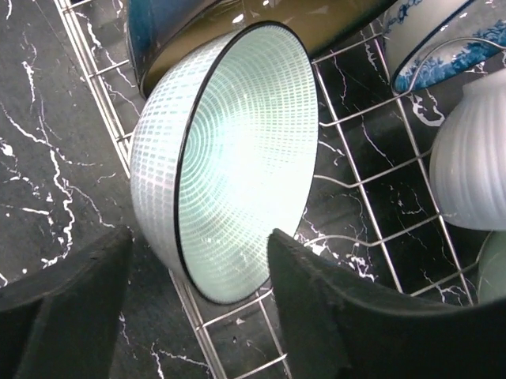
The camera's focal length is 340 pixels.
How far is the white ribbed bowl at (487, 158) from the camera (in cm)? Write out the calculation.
Actual size ≈ 7.3 cm
Opposite edges: (487, 76), (487, 230)
Apparent size = 230 − 76 = 154 px
Depth = focal length × actual size / apparent size = 340 × 7.3 / 154 = 16.1 cm
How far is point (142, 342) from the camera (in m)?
0.236
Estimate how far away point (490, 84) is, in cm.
15.7
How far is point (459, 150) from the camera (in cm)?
16.3
